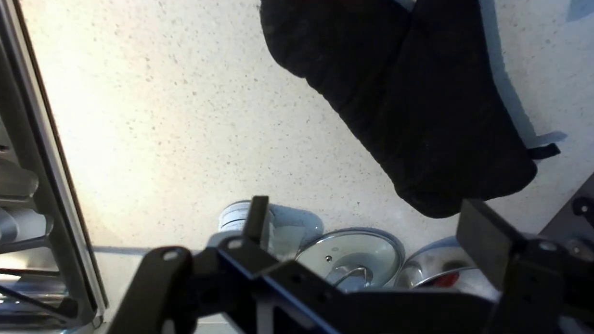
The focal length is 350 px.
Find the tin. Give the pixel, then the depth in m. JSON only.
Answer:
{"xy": [233, 215], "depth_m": 0.435}

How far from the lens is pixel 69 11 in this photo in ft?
0.976

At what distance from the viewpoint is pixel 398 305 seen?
0.089 m

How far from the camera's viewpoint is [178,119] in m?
0.370

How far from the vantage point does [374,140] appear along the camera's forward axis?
359mm

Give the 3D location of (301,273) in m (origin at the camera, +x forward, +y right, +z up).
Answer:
(0.093, 0.001, -0.028)

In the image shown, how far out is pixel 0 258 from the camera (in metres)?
0.447

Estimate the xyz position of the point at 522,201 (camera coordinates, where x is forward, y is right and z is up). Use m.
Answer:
(0.497, 0.317, -0.049)

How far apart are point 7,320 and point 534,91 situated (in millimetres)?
734

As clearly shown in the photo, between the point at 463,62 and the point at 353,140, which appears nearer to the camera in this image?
the point at 463,62

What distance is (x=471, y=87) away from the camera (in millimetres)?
334

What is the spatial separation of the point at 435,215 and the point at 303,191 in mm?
168

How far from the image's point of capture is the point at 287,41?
28.7 cm

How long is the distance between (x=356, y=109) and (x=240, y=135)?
13.3 cm

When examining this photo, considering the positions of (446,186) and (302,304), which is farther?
(446,186)

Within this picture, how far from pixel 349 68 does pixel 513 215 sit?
377mm

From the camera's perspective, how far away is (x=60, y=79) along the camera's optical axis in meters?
0.333

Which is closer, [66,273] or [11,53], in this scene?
[11,53]
